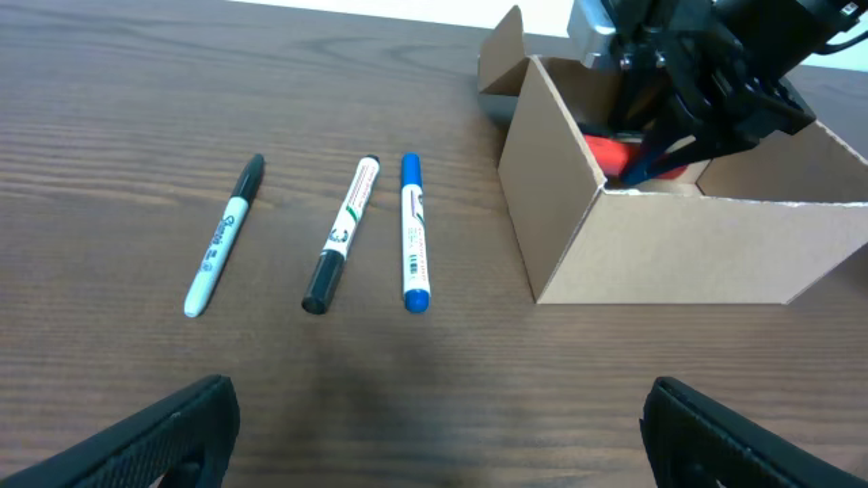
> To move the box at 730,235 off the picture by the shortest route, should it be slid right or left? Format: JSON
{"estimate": "right"}
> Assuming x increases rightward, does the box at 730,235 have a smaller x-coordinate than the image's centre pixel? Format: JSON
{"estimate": "no"}
